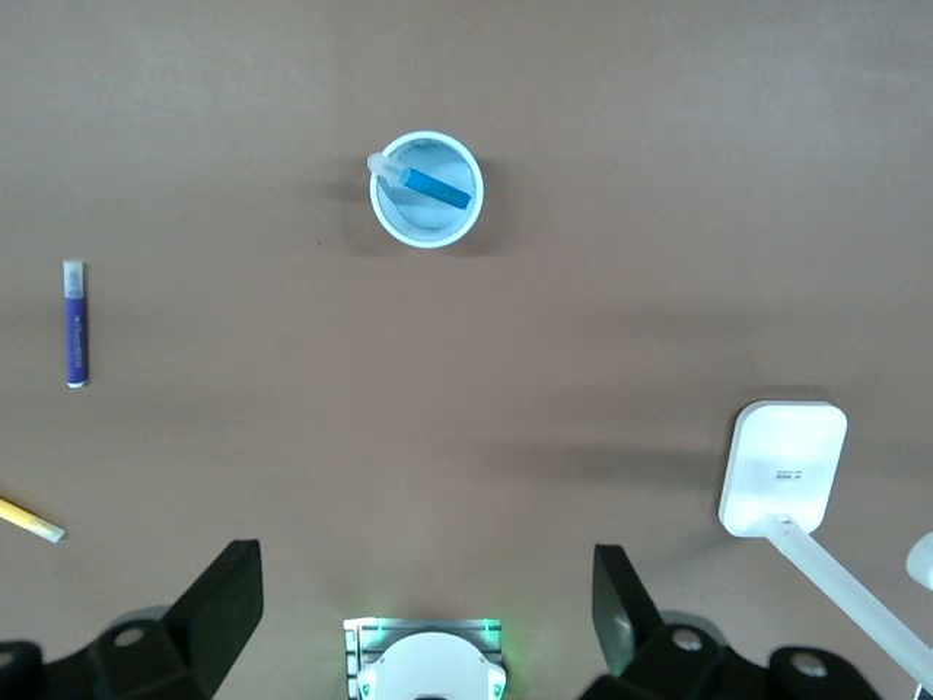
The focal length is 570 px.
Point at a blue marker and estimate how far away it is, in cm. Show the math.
Position in the image: (76, 309)
Endpoints: (74, 261), (76, 386)
Size in the image = sqrt((76 - 74)**2 + (386 - 261)**2) = 125 px
Real size ~ 13.1 cm
Distance = focal length * real size / size in the image = 570 * 13.1 / 125 = 59.7 cm
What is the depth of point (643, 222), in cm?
55.7
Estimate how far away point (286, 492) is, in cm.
64.0
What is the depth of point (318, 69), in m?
0.505
